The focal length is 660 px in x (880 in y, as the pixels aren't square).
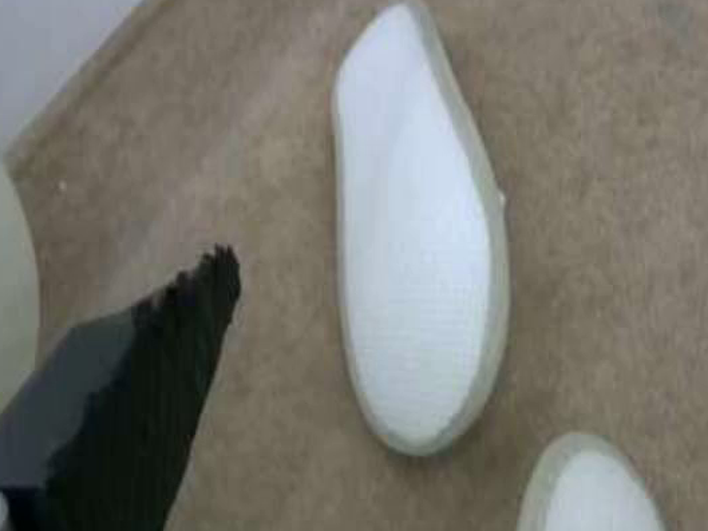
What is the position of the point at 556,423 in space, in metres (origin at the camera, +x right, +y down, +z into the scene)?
(0.104, 0.060, 0.319)

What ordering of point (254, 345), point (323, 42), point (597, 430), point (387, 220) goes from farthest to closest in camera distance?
point (323, 42) → point (254, 345) → point (387, 220) → point (597, 430)

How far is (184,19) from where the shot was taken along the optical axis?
588mm

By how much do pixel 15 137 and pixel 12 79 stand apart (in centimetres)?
3.4

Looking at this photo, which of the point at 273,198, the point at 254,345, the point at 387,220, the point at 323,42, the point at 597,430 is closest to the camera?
the point at 597,430

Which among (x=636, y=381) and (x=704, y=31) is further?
(x=704, y=31)

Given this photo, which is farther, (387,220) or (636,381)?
(387,220)

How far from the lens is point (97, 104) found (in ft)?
1.868

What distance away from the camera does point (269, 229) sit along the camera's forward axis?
447 mm

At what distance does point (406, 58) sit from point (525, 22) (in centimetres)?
10.7

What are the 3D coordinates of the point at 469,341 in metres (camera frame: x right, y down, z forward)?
(0.056, 0.027, 0.304)

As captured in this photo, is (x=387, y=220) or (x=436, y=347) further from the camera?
(x=387, y=220)

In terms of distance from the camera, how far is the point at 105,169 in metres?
0.530

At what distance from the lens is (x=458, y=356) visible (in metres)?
0.306

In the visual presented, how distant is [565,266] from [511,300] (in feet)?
0.112

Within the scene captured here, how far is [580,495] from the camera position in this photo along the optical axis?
0.250 m

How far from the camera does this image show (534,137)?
0.407 metres

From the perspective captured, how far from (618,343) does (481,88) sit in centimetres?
17.7

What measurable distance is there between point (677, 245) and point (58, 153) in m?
0.468

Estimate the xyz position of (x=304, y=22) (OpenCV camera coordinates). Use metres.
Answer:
(-0.037, -0.148, 0.538)

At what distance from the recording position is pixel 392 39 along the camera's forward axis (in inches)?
17.18

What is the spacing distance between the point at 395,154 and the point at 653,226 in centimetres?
15.2

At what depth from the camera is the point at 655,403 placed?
1.002 ft
